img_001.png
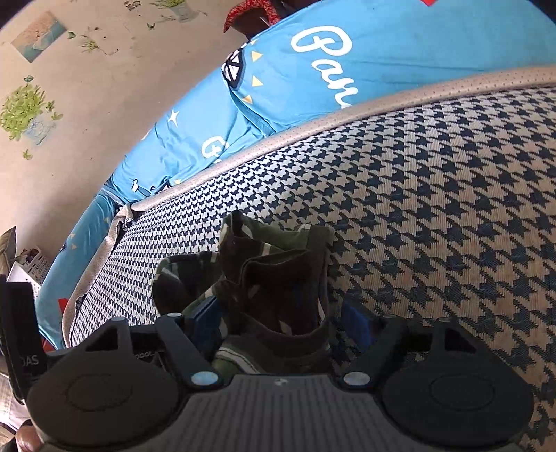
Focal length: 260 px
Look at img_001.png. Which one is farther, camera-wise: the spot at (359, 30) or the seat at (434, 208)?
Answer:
the spot at (359, 30)
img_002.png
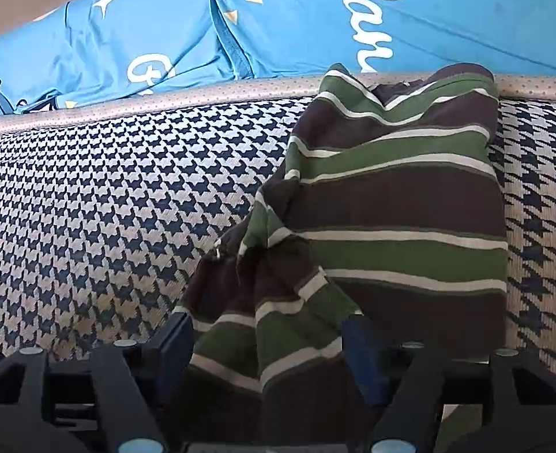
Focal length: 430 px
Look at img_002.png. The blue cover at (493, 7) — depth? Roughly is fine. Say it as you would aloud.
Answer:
thirty-four centimetres
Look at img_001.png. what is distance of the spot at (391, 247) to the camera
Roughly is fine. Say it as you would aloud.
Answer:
eighteen centimetres
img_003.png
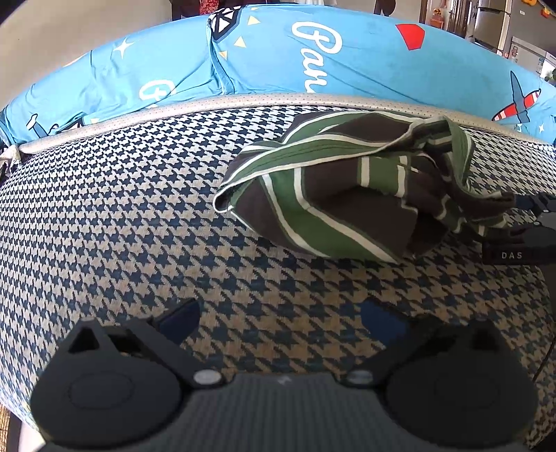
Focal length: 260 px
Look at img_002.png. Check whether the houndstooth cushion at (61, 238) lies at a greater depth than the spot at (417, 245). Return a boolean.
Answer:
true
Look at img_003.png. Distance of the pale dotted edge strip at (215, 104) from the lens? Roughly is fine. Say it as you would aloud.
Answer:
forty centimetres
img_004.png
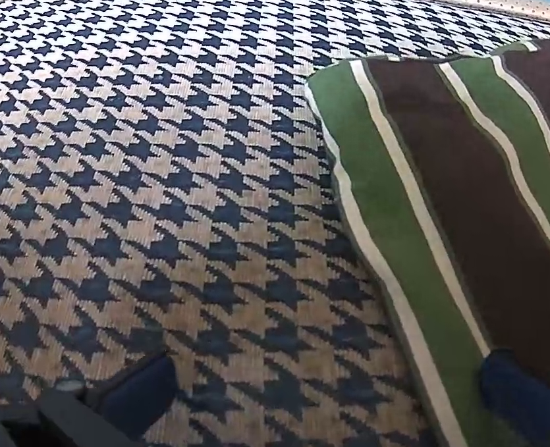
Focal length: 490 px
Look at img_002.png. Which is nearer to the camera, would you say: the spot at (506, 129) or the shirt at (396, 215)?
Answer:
the shirt at (396, 215)
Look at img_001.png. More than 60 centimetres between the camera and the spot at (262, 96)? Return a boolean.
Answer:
false
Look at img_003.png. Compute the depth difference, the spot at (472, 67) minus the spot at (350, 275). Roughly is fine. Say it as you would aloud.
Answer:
ten centimetres
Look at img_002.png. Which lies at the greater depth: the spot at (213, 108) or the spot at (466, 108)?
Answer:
the spot at (213, 108)
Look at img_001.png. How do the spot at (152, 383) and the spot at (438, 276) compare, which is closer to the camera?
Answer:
the spot at (152, 383)
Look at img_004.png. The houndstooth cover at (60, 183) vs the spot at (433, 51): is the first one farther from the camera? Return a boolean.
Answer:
false
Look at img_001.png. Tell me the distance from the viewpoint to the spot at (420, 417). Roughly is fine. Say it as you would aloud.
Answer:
four centimetres
